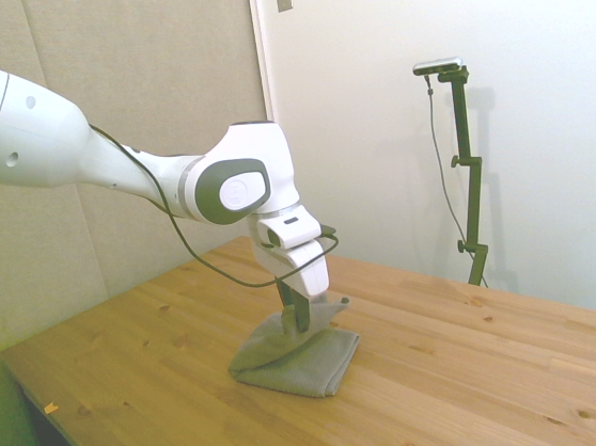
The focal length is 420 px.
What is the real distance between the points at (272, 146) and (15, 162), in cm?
30.3
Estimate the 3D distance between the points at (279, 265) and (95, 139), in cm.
31.4
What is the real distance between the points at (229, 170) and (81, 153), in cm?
16.7
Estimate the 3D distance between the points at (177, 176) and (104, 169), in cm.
9.1
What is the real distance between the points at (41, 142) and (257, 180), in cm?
25.0
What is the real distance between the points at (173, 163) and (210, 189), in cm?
11.3
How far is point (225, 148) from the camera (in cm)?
56.5
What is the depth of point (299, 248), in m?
0.59
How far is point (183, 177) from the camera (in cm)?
55.9
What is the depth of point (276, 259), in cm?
66.4
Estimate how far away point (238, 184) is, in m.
0.55
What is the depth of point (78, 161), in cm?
44.8
